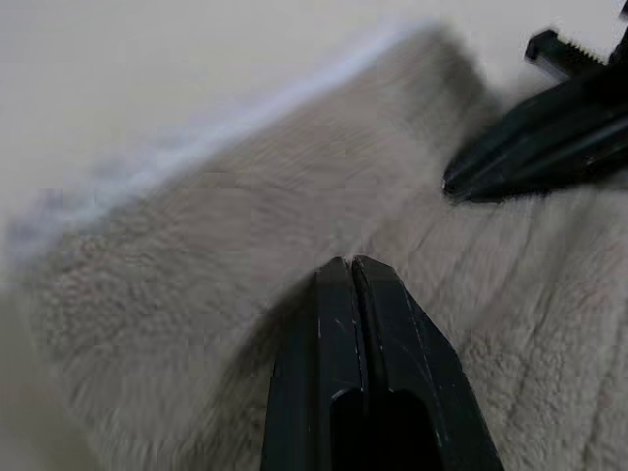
> Say the depth of pixel <456, 375>. Tell me briefly.
The camera is separated from pixel <456, 375> by 0.061 m.
> Pixel <211, 320> and pixel <422, 83>: which of them is farther from the lens? Use a full sentence.
Seen from the camera, of pixel <211, 320> and pixel <422, 83> the further one is pixel <422, 83>.
> How far does pixel <497, 232> lie from the point of view of this shot? Tell me briefly.
Pixel <497, 232> appears at a camera distance of 0.118 m.
> Estimate depth: pixel <508, 440>. Tell me briefly.
The camera's distance to pixel <508, 440> comes out to 0.071 m.
